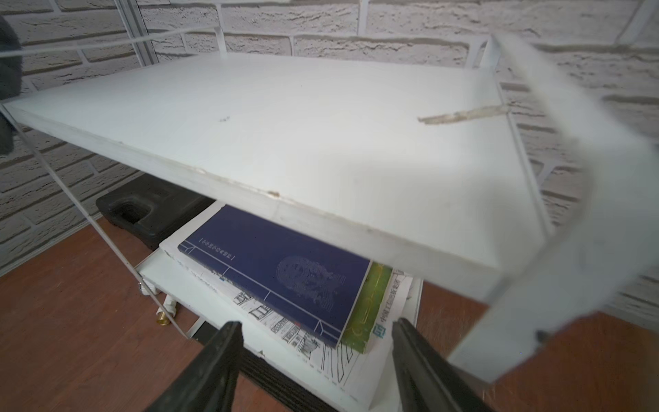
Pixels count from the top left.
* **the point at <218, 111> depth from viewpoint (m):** 0.128
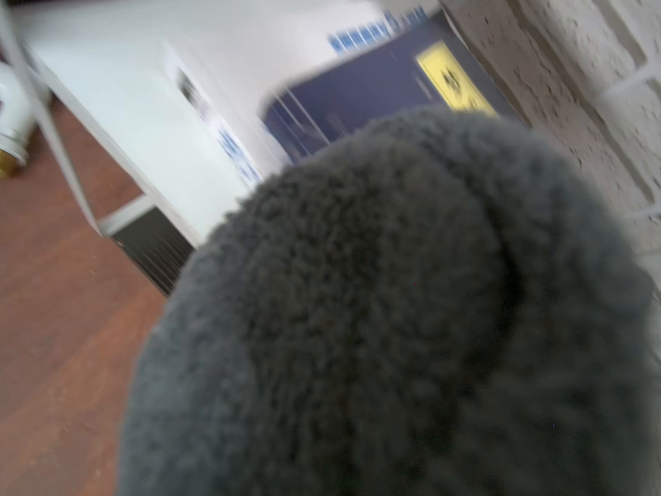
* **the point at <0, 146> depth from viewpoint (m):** 0.193
